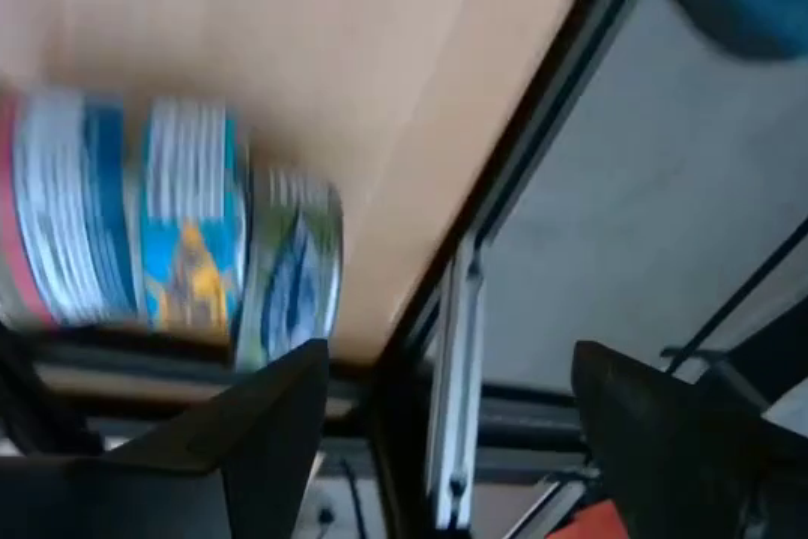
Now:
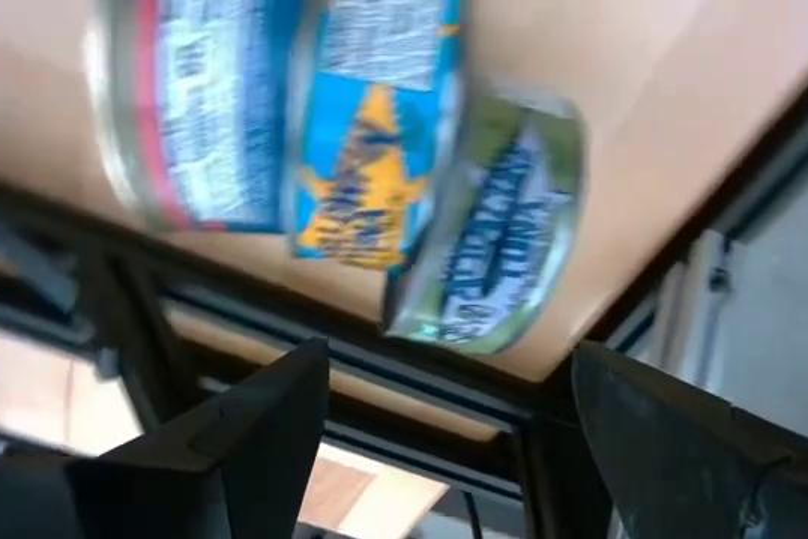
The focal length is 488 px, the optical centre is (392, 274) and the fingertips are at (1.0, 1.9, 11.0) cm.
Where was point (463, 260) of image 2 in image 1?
[271, 313]
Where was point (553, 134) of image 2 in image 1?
[318, 220]
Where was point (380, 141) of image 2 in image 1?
[196, 256]
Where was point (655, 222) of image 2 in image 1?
[428, 237]
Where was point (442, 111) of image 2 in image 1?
[235, 230]
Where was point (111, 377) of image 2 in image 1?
[0, 441]
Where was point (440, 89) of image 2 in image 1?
[233, 214]
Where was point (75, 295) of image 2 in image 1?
out of view
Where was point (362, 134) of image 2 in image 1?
[183, 254]
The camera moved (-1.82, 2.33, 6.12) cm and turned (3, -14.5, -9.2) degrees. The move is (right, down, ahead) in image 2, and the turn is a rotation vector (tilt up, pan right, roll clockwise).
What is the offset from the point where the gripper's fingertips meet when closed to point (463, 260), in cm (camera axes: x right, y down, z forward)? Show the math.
Match in image 1: (271, 313)
Lens distortion: small
Corrected for the turn = (271, 313) rotated by (-3, 14.5, 9.2) degrees = (390, 328)
Shift in x = 390 − 463 = -73 px
Pixels from centre = 390 − 392 = -2 px
Depth = (focal length × move right − pixels from centre × move ahead) / shift = (488 × (-1.82) − (-2) × 6.12) / (-73) = (-888.16 − (-12.24)) / (-73) = -875.92 / (-73) = 12.0 cm
Right of the camera = (x − centre x) × depth / focal length = (463 − 392) × 12.0 / 488 = 1.7 cm
Down from the camera = (y − centre y) × depth / focal length = (260 − 274) × 12.0 / 488 = -0.3 cm
Offset = (right, down, depth) − fingertips = (1.7, -0.3, 12.0) − (1.0, 1.9, 11.0) = (0.7, -2.2, 1.0) cm
Would the fingertips close on that exact spot? no
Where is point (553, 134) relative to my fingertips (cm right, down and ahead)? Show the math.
Match in image 1: (318, 220)
Lens distortion: small
Corrected for the turn = (318, 220) rotated by (-3, 14.5, 9.2) degrees = (449, 245)
Shift in y = 245 − 134 = 111 px
Pixels from centre = 245 − 274 = -29 px
Depth = (focal length × move down − pixels from centre × move ahead) / shift = (488 × 2.33 − (-29) × 6.12) / 111 = (1137.04 − (-177.48)) / 111 = 1314.52 / 111 = 11.8 cm
Right of the camera = (x − centre x) × depth / focal length = (553 − 392) × 11.8 / 488 = 3.9 cm
Down from the camera = (y − centre y) × depth / focal length = (134 − 274) × 11.8 / 488 = -3.4 cm
Offset = (right, down, depth) − fingertips = (3.9, -3.4, 11.8) − (1.0, 1.9, 11.0) = (2.9, -5.3, 0.8) cm
Would the fingertips close on that exact spot? no
